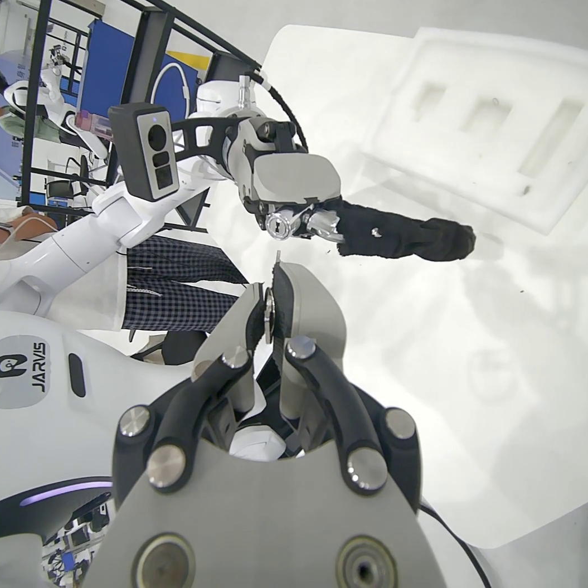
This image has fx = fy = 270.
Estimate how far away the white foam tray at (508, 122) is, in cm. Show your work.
Real size ≈ 20.8 cm
Opposite edges: (468, 199), (538, 40)
Apparent size = √((538 - 468)² + (199 - 40)²) = 174 px
Depth = focal length × real size / apparent size = 270 × 20.8 / 174 = 32.3 cm
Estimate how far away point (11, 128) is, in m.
1.910
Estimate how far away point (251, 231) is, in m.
0.735
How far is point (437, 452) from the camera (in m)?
0.404
